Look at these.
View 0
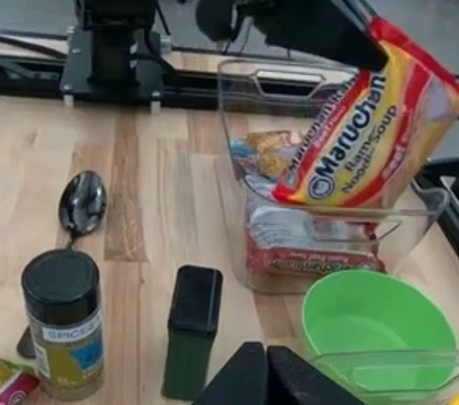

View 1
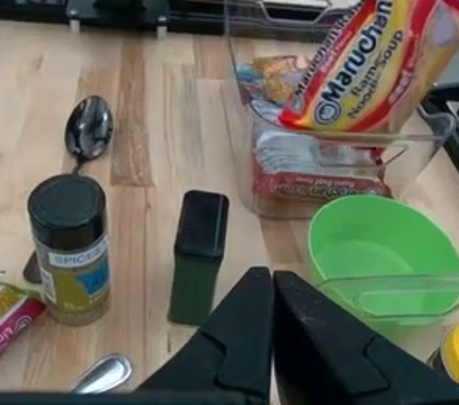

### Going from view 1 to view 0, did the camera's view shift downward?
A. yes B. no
B

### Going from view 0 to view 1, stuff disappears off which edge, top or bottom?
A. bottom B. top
B

